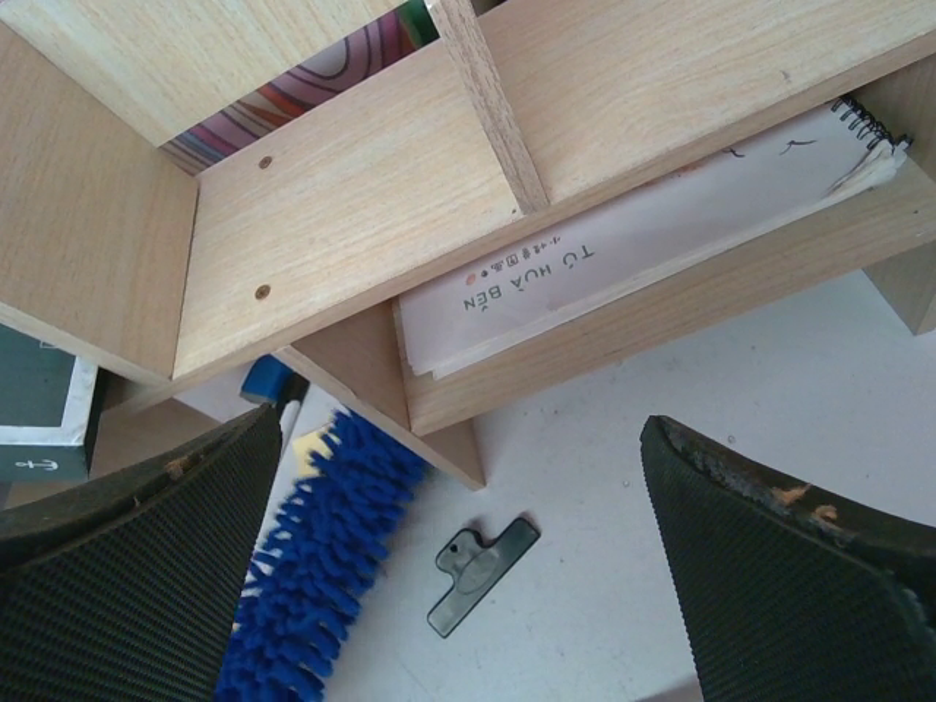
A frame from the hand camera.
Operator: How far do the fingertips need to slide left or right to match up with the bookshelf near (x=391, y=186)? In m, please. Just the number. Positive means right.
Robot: -0.03
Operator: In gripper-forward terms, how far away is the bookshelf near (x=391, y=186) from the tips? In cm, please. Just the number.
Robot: 15
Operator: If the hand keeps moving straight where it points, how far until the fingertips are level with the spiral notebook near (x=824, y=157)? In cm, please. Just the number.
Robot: 20
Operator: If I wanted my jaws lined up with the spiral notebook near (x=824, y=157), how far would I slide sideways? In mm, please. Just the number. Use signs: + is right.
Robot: 189
